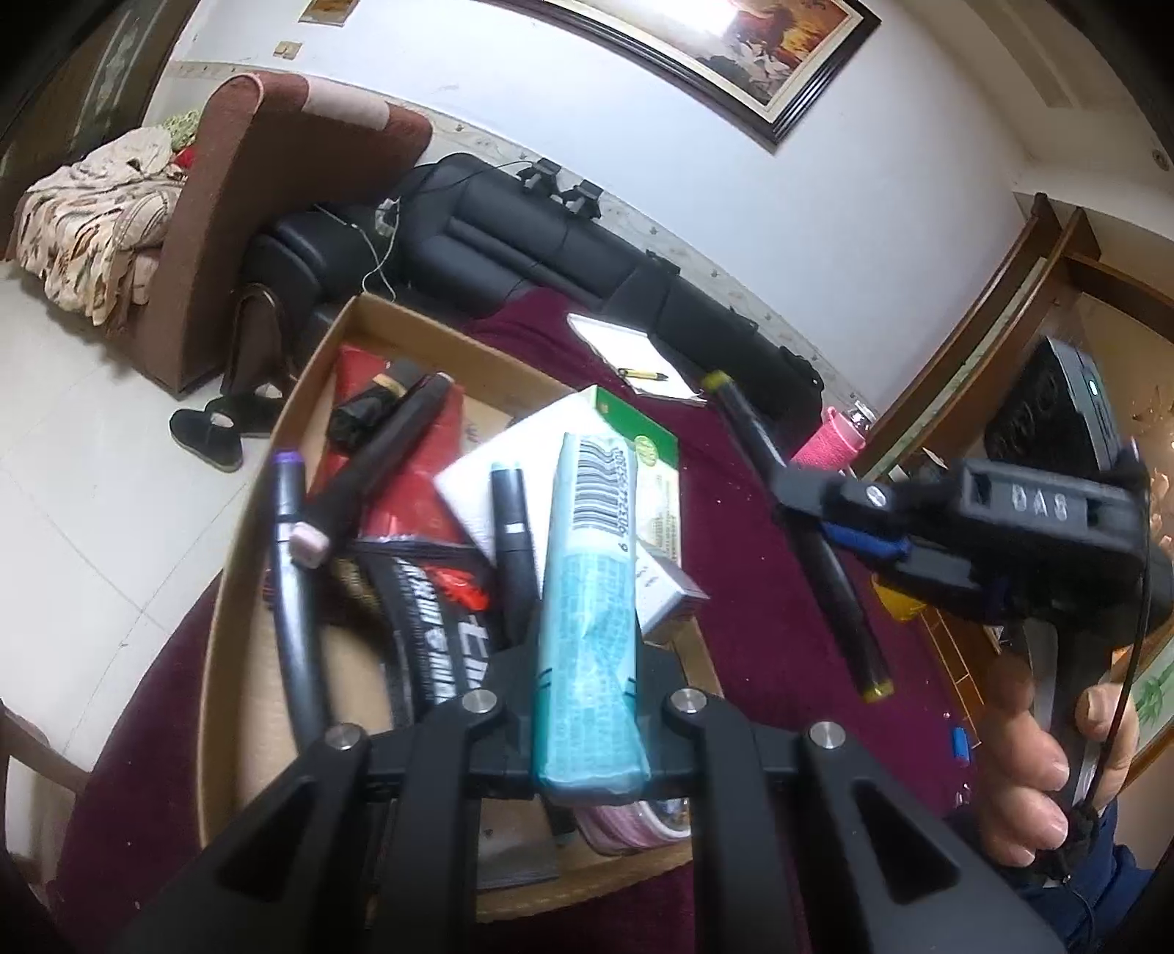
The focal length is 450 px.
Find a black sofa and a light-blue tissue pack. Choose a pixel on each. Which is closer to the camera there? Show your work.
Black sofa: pixel (514, 228), depth ≈ 128.5 cm
Light-blue tissue pack: pixel (588, 624), depth ≈ 9.2 cm
Depths: 9.2 < 128.5
Answer: light-blue tissue pack
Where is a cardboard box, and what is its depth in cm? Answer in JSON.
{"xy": [221, 624], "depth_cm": 8.9}
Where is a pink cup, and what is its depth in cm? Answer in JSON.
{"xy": [833, 437], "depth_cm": 67.7}
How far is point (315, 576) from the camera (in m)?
0.122
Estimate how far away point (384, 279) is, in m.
1.130
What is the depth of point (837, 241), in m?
1.458
